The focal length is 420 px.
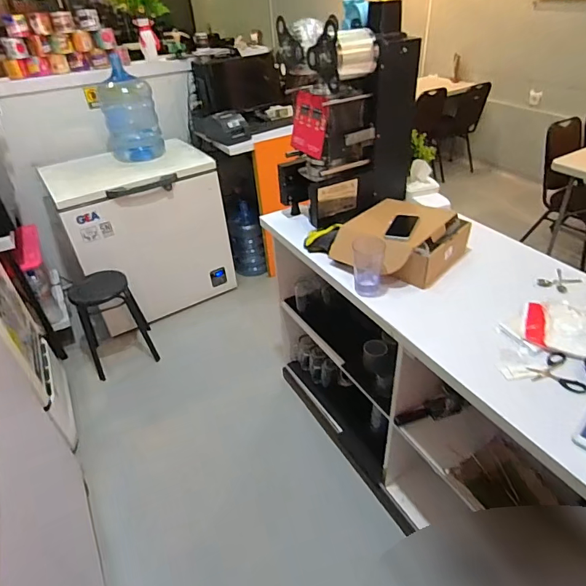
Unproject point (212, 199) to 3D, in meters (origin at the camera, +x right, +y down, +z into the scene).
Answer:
(-0.440, -0.514, 2.345)

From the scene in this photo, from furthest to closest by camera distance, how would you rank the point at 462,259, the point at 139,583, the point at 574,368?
the point at 139,583 → the point at 462,259 → the point at 574,368

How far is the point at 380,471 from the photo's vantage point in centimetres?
152.5

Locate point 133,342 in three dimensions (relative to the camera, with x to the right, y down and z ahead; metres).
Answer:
(-0.873, 0.271, 2.357)

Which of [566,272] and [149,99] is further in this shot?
[149,99]

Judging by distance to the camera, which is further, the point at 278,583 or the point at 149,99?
the point at 149,99

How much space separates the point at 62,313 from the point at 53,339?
0.217 meters

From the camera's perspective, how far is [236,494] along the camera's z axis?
1.747 meters

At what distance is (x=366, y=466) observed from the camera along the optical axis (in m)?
1.596

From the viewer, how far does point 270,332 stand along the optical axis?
246.9 centimetres

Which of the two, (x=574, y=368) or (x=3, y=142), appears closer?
(x=574, y=368)

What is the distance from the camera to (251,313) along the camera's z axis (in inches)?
100.31

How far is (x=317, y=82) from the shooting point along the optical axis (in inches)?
50.55

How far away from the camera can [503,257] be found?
1204 mm

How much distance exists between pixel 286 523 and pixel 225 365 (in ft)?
3.094

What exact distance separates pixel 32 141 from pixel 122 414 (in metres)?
1.546

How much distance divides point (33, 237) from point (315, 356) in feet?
5.284

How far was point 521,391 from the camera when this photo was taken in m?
0.854

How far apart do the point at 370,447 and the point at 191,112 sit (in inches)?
86.82

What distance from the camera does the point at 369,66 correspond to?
3.774ft

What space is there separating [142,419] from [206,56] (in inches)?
81.97

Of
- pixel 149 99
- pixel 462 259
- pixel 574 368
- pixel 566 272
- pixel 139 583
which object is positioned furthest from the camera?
pixel 149 99

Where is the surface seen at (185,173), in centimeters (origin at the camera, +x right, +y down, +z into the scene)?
(-55.5, -62.1, 221.5)
